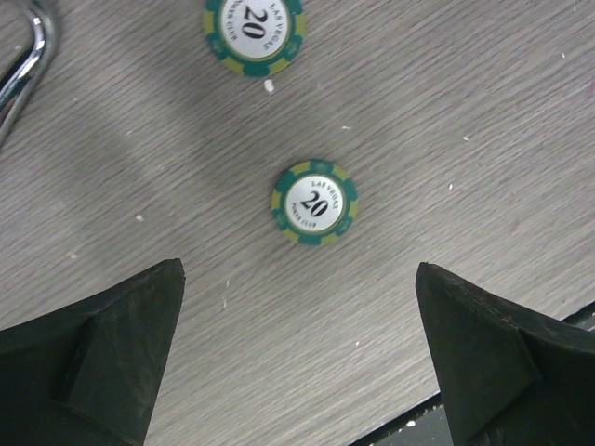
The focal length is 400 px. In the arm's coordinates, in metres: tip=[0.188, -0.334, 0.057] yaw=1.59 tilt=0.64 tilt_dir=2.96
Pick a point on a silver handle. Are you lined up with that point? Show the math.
Silver handle: pixel (6, 102)
Going straight down, the gripper lands at: (285, 241)
Offset right in the image ≈ -0.105 m
Offset up in the image ≈ 0.062 m
Image right, in the arm's axes = (cos(yaw), sin(yaw)) = (cos(1.59), sin(1.59)) = (-0.019, 1.000)
Image up, in the arm's axes = (-sin(yaw), cos(yaw)) = (-1.000, -0.019)
Move = offset right · image right + offset up · image up = -0.105 · (-0.019, 1.000) + 0.062 · (-1.000, -0.019) = (-0.060, -0.106) m
New position = tip + move = (0.188, -0.334) + (-0.060, -0.106) = (0.128, -0.440) m
Length of the move = √((-0.060)² + (-0.106)²) = 0.122 m
Lined up (within 0.02 m)? 0.122 ≥ 0.02, so no
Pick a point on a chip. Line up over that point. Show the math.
Chip: pixel (255, 28)
Going straight down, the gripper lands at: (285, 241)
Offset right in the image ≈ -0.011 m
Offset up in the image ≈ 0.091 m
Image right, in the arm's axes = (cos(yaw), sin(yaw)) = (cos(1.59), sin(1.59)) = (-0.019, 1.000)
Image up, in the arm's axes = (-sin(yaw), cos(yaw)) = (-1.000, -0.019)
Move = offset right · image right + offset up · image up = -0.011 · (-0.019, 1.000) + 0.091 · (-1.000, -0.019) = (-0.091, -0.013) m
New position = tip + move = (0.188, -0.334) + (-0.091, -0.013) = (0.097, -0.347) m
Length of the move = √((-0.091)² + (-0.013)²) = 0.092 m
Lined up to begin with (within 0.02 m)? 0.092 ≥ 0.02, so no
